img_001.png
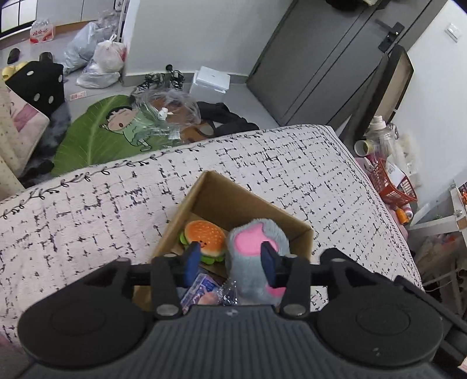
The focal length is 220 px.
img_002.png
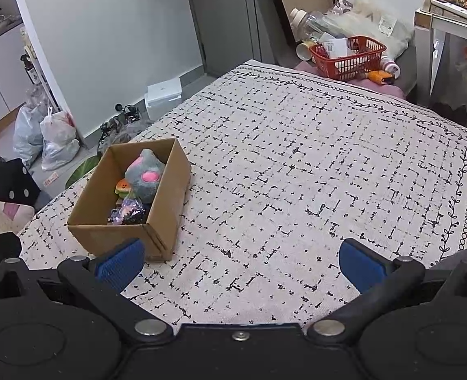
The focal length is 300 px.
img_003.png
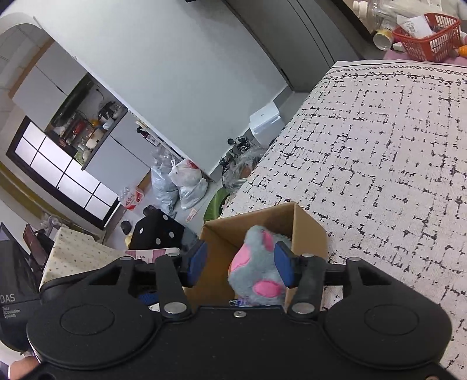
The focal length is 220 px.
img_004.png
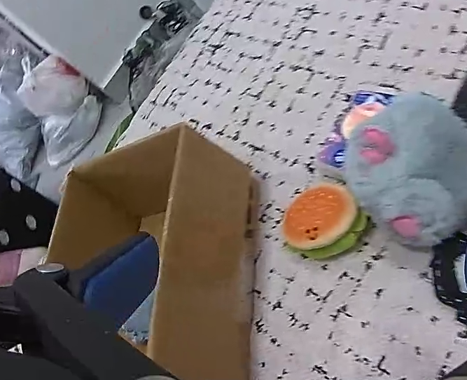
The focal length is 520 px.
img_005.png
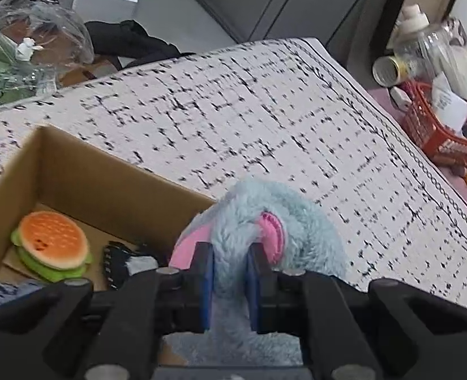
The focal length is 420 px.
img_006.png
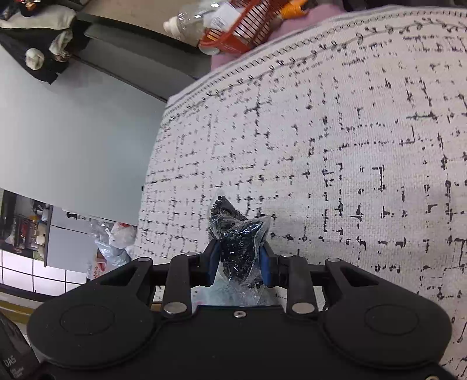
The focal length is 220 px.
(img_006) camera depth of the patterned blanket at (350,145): 18.3 centimetres
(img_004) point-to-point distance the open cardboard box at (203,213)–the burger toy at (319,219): 7.9 centimetres
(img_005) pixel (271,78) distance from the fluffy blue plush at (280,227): 43.8 centimetres
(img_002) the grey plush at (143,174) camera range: 47.8 centimetres
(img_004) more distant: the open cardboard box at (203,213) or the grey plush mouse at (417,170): the open cardboard box
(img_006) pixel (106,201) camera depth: 117.8 centimetres
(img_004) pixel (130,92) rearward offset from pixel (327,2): 91.1 centimetres
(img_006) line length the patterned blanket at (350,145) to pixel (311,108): 7.2 centimetres
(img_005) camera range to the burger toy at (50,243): 28.8 centimetres
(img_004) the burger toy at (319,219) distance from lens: 35.1 centimetres
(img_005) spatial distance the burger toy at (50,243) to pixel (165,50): 98.0 centimetres
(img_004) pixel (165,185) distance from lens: 45.6 centimetres
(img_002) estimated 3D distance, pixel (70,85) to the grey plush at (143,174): 117.4 centimetres
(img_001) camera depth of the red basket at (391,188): 52.5 centimetres
